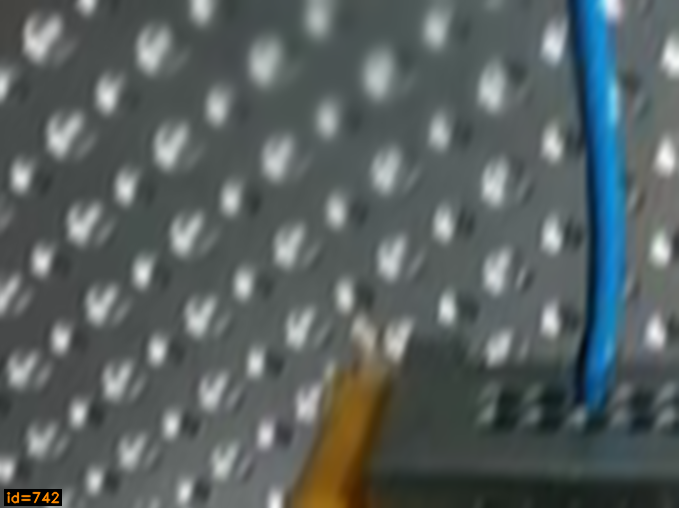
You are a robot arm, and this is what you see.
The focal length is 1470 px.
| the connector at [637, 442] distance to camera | 0.112 metres |
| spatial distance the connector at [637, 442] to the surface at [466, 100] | 0.145 metres |
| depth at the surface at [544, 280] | 0.270 metres |
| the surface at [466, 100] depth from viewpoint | 0.251 metres |
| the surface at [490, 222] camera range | 0.265 metres |
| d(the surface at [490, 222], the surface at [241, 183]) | 0.046 metres |
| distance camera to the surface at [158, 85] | 0.268 metres |
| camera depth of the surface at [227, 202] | 0.281 metres |
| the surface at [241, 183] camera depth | 0.276 metres |
